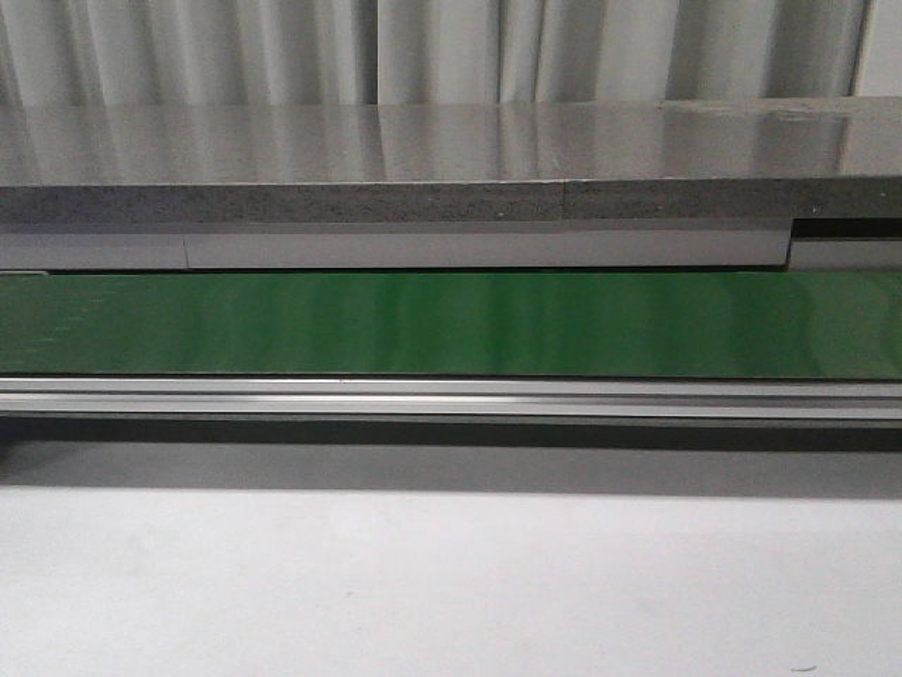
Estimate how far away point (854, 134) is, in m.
1.207
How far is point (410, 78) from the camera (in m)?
1.239
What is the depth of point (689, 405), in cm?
35.8
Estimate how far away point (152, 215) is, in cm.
67.2
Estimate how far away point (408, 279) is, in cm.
47.9
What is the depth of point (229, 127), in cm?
129.1
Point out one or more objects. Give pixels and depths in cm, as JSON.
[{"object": "grey cabinet front panel", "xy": [596, 244], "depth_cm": 67.9}, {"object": "green conveyor belt", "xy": [832, 323], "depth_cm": 39.8}, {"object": "grey stone countertop slab", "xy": [288, 161], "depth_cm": 129.0}, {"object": "white curtain", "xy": [54, 52], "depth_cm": 126.1}, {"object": "aluminium conveyor frame rail", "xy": [560, 398], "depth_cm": 36.0}]
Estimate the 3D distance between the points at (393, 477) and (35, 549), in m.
0.181
